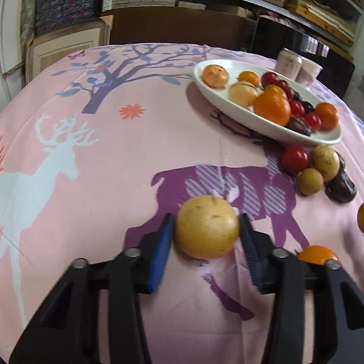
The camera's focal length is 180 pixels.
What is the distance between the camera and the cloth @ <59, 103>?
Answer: 19.2 centimetres.
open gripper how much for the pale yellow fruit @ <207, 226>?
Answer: 3.9 centimetres.
